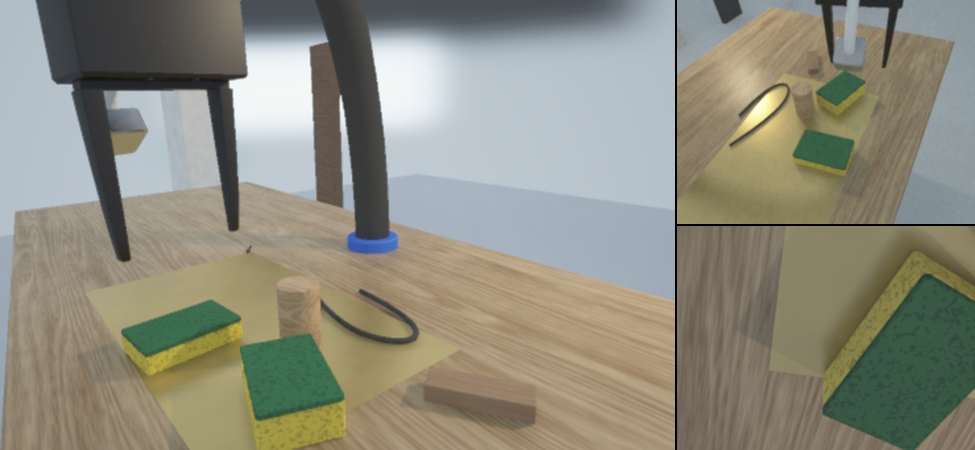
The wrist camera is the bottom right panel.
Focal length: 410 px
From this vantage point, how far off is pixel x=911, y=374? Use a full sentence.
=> The range from the camera to pixel x=911, y=374 is 0.220m.
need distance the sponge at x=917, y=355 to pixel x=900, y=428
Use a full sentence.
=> Between the sponge at x=917, y=355 and pixel x=900, y=428, the distance is 0.053m.
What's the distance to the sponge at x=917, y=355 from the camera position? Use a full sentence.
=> The depth of the sponge at x=917, y=355 is 0.213m.
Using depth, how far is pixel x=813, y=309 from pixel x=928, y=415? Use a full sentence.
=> Pixel x=928, y=415 lies at a distance from pixel x=813, y=309 of about 0.091m.
